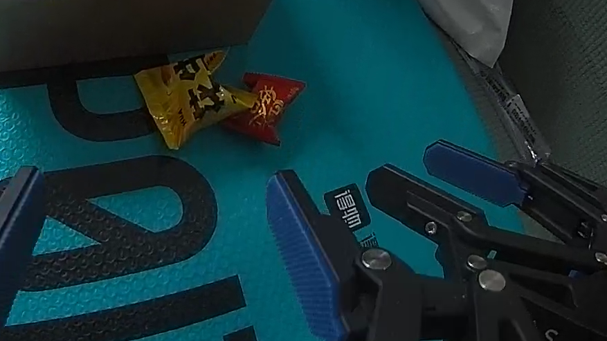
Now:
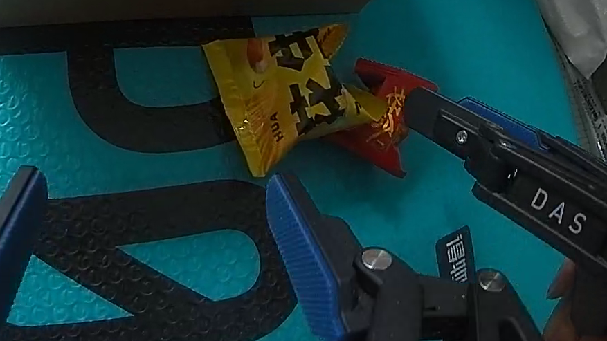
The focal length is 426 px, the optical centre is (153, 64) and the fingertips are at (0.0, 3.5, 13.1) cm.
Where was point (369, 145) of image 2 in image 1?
[251, 125]
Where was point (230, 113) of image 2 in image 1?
[154, 113]
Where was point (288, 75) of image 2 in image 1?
[186, 84]
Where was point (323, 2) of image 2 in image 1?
[216, 38]
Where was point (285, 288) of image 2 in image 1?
[203, 223]
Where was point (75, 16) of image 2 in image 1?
[51, 61]
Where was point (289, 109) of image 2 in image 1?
[189, 105]
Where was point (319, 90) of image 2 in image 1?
[206, 90]
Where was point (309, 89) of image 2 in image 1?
[199, 91]
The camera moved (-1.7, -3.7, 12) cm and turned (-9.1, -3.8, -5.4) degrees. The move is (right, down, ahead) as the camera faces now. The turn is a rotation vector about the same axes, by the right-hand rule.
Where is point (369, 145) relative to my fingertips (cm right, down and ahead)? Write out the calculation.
Same point in image 1: (251, 125)
Lens distortion: too large to triangulate
Depth ~ 19.3 cm
Right of the camera ~ 11.0 cm
Down from the camera ~ 4.1 cm
From the fingertips = (right, down, depth) - fingertips = (11.0, 4.1, 19.3) - (0.0, 3.5, 13.1) = (11.0, 0.6, 6.2) cm
If I closed now, would that point be between the fingertips? no
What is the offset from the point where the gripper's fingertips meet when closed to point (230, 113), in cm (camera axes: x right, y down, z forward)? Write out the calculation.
Same point in image 1: (154, 113)
Lens distortion: small
With the camera's turn undone = (154, 113) rotated by (9.1, 3.8, 5.4) degrees = (181, 46)
Parallax in y = 46 - 113 = -67 px
Pixels from centre = 46 - 64 = -18 px
Depth = (focal length * move down - pixels from centre * move ahead) / parallax = (426 * (-3.7) - (-18) * 12) / (-67) = (-1576.2 - (-216)) / (-67) = -1360.2 / (-67) = 20.3 cm
Right of the camera = (x - centre x) * depth / focal length = (230 - 153) * 20.3 / 426 = 3.7 cm
Down from the camera = (y - centre y) * depth / focal length = (113 - 64) * 20.3 / 426 = 2.3 cm
From the fingertips = (right, down, depth) - fingertips = (3.7, 2.3, 20.3) - (0.0, 3.5, 13.1) = (3.7, -1.2, 7.2) cm
If I closed now, would that point be between the fingertips? no
